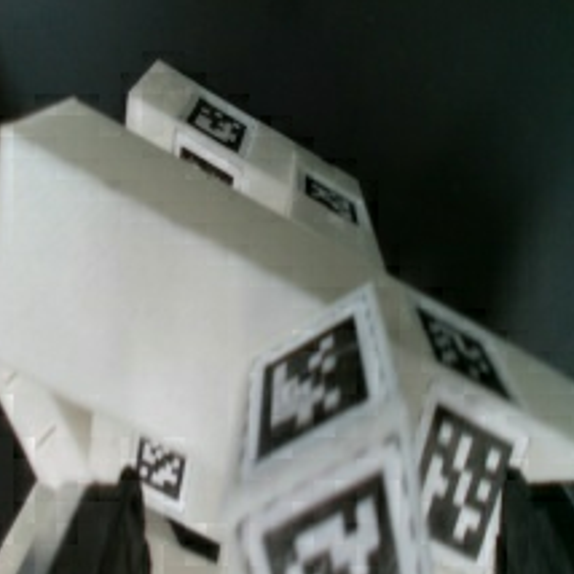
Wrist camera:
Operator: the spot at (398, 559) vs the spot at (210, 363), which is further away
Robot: the spot at (210, 363)
